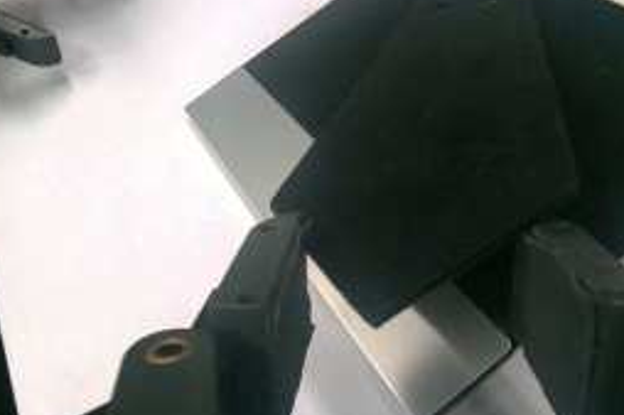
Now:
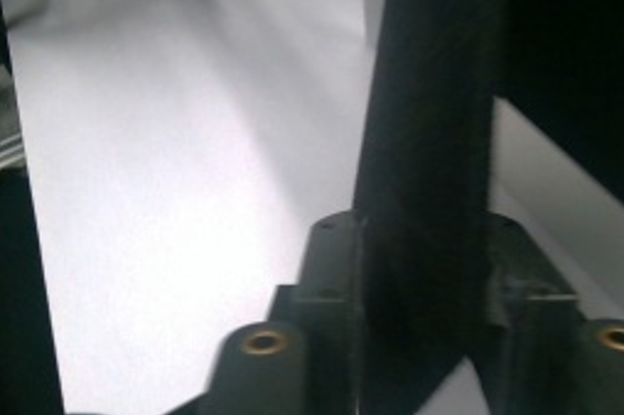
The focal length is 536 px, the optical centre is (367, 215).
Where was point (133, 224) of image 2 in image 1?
[74, 267]
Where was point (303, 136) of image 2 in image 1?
[215, 152]
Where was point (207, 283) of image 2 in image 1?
[141, 304]
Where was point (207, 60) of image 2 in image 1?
[128, 106]
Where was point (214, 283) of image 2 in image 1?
[147, 303]
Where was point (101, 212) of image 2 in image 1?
[46, 263]
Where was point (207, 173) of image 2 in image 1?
[134, 206]
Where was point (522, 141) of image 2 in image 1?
hidden
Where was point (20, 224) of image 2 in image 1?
hidden
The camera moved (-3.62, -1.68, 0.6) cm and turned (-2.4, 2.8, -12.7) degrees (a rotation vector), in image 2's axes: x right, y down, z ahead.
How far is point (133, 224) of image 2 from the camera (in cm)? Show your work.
Same point in image 1: (74, 267)
Lens distortion: small
With the camera's turn undone = (74, 267) rotated by (2.4, -2.8, 12.7) degrees = (37, 175)
Shift in x = 37 − 133 = -96 px
Pixels from centre = 37 − 367 = -330 px
Depth = (focal length × move right − pixels from centre × move ahead) / shift = (536 × (-3.62) − (-330) × 0.6) / (-96) = (-1940.32 − (-198)) / (-96) = -1742.32 / (-96) = 18.1 cm
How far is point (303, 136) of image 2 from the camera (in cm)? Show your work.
Same point in image 1: (215, 152)
Lens distortion: small
With the camera's turn undone = (215, 152) rotated by (2.4, -2.8, 12.7) degrees = (206, 93)
Shift in x = 206 − 303 = -97 px
Pixels from centre = 206 − 367 = -161 px
Depth = (focal length × move right − pixels from centre × move ahead) / shift = (536 × (-3.62) − (-161) × 0.6) / (-97) = (-1940.32 − (-96.6)) / (-97) = -1843.72 / (-97) = 19.0 cm
